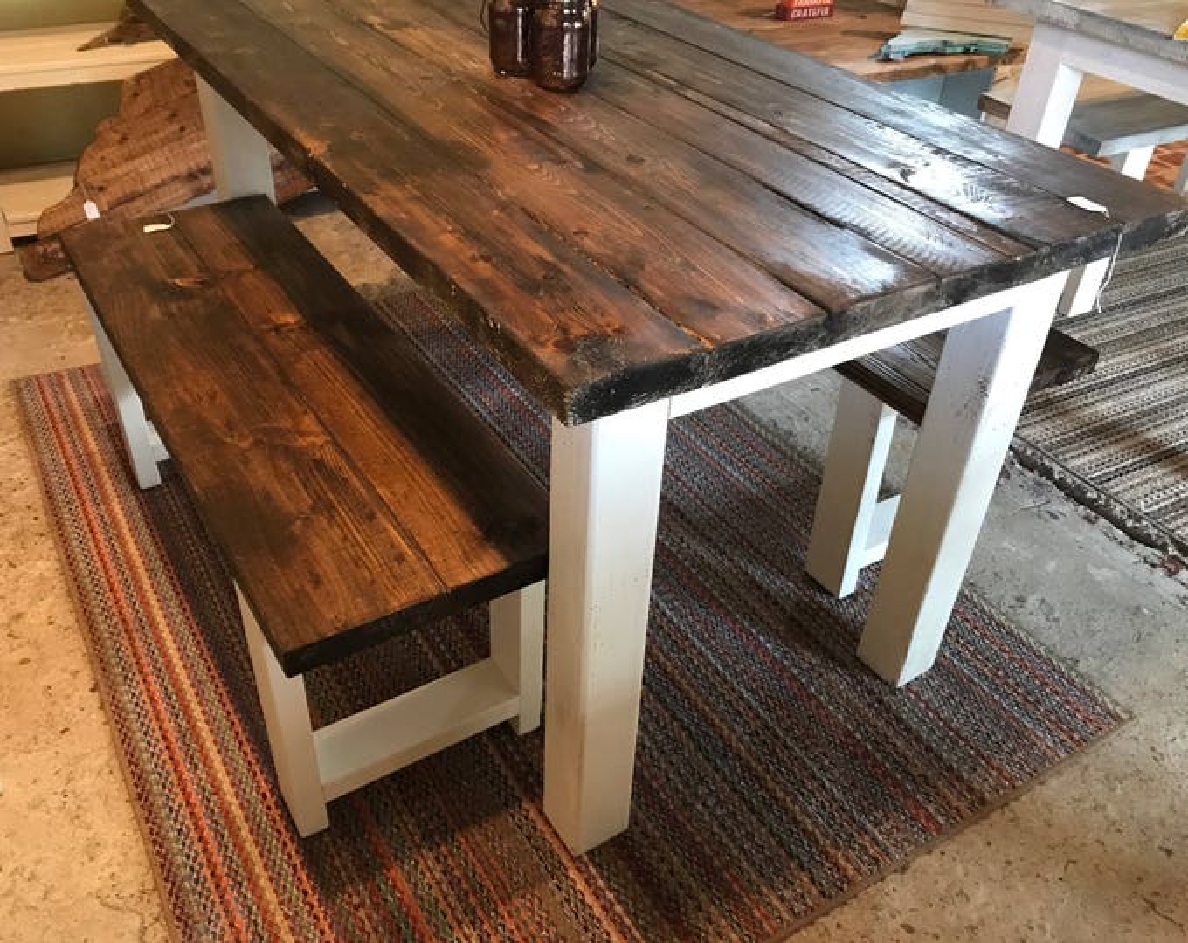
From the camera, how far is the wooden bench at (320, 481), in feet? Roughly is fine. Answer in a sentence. It's about 8 feet away.
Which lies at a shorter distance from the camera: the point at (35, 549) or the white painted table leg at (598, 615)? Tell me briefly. The white painted table leg at (598, 615), I think.
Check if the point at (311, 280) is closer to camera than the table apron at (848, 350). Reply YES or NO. NO
